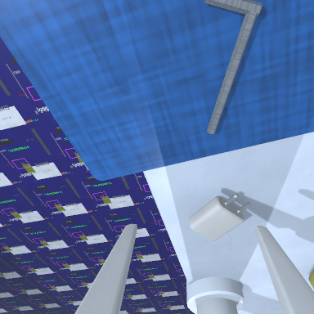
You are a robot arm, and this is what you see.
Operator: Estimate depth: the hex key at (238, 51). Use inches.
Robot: ~4.8 in
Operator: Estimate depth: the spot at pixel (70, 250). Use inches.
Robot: ~61.8 in
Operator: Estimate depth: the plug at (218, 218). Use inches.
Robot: ~7.7 in
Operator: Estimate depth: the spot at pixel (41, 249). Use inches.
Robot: ~62.4 in
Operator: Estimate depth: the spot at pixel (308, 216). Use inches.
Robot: ~8.2 in
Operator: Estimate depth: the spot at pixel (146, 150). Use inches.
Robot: ~7.0 in
